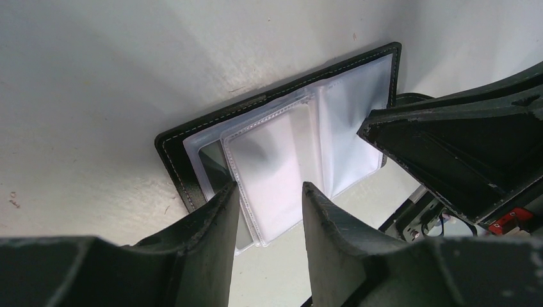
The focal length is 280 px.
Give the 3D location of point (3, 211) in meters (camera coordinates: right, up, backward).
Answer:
(-0.107, -0.022, -0.108)

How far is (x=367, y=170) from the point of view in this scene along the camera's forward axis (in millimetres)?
225

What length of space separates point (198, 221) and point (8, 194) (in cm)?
8.1

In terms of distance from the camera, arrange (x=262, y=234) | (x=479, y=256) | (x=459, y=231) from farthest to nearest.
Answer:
(x=459, y=231)
(x=262, y=234)
(x=479, y=256)

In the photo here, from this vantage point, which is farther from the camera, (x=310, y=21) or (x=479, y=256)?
(x=310, y=21)

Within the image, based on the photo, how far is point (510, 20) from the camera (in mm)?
237

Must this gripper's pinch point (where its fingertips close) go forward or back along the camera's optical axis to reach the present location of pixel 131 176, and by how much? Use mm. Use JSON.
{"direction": "back", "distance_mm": 20}

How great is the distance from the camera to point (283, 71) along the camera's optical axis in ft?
0.47

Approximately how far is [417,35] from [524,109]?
0.09 meters

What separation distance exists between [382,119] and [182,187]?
0.12 m

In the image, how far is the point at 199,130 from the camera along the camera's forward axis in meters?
0.13

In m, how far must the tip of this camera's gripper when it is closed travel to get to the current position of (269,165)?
0.02

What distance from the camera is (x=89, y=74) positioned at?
0.330 ft

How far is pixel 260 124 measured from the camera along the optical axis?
0.15m

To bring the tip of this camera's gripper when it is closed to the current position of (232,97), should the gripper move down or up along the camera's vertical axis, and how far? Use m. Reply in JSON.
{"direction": "up", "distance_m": 0.046}

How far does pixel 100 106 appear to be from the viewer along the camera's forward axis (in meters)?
0.11

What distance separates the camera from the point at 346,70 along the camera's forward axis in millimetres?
163

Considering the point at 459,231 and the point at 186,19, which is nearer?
the point at 186,19

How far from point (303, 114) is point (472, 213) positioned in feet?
0.35

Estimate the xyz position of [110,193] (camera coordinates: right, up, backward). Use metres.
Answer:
(-0.076, -0.018, -0.128)

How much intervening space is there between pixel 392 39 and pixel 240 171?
12.7 cm

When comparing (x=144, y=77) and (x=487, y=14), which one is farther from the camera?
(x=487, y=14)

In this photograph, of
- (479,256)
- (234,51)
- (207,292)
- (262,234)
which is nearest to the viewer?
(479,256)

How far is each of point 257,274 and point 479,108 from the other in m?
0.19

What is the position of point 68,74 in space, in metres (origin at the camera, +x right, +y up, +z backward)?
(-0.073, 0.029, -0.097)

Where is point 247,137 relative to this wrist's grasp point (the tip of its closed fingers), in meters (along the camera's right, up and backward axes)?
(-0.012, 0.027, 0.001)

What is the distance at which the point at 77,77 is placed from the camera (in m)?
0.10
